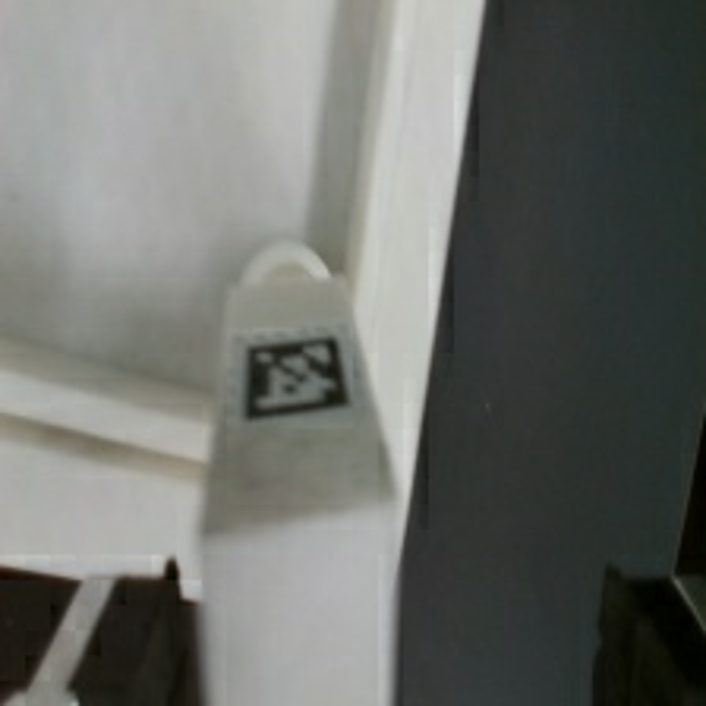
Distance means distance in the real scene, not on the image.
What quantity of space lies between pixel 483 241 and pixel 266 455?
13.4 cm

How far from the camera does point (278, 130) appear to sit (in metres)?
0.171

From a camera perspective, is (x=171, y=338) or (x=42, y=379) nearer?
(x=42, y=379)

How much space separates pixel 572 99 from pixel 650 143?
4.0 cm

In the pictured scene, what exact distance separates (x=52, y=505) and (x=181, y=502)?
35mm

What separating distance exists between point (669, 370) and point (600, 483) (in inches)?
1.72

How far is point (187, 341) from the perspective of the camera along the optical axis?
171 millimetres

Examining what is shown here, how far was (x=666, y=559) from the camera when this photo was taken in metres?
0.236

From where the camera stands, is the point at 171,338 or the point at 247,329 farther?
the point at 171,338

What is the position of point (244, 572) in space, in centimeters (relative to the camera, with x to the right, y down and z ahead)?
(-1.7, 1.9, 7.6)

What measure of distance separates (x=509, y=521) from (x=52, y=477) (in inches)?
6.64

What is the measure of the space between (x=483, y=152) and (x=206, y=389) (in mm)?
116

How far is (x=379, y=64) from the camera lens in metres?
0.162

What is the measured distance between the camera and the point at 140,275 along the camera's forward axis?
0.541ft

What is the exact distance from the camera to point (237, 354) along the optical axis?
0.366 ft

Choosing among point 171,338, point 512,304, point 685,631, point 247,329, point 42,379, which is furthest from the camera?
point 512,304

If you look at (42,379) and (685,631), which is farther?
(42,379)

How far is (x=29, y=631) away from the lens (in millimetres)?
170

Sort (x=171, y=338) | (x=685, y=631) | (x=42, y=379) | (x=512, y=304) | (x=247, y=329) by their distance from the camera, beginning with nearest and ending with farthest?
1. (x=685, y=631)
2. (x=247, y=329)
3. (x=42, y=379)
4. (x=171, y=338)
5. (x=512, y=304)

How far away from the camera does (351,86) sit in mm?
176

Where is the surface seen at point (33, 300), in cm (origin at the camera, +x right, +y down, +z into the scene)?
(-10.3, -0.8, 15.8)

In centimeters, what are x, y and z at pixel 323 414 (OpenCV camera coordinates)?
(-0.7, 0.7, 9.6)

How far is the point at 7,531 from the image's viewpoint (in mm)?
141
